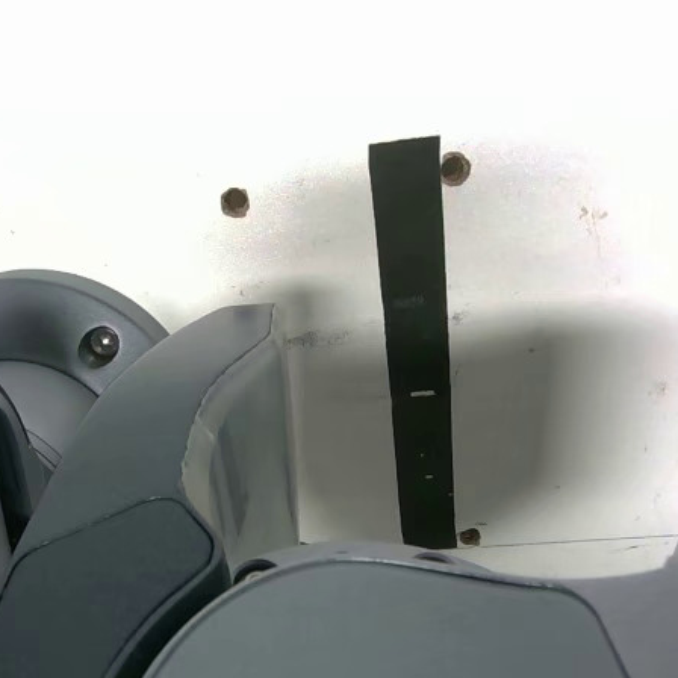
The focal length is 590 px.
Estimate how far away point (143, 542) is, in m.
0.07
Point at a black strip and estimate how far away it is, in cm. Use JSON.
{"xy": [413, 341], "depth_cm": 19.1}
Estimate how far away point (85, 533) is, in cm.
7.2
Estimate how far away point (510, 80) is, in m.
0.16
